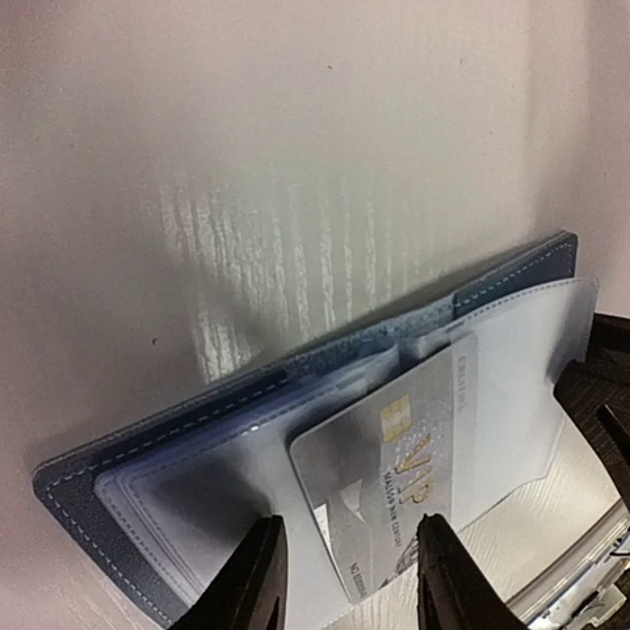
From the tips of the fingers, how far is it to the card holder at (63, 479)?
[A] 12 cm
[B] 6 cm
[B] 6 cm
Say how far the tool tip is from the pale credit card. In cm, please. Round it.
2 cm
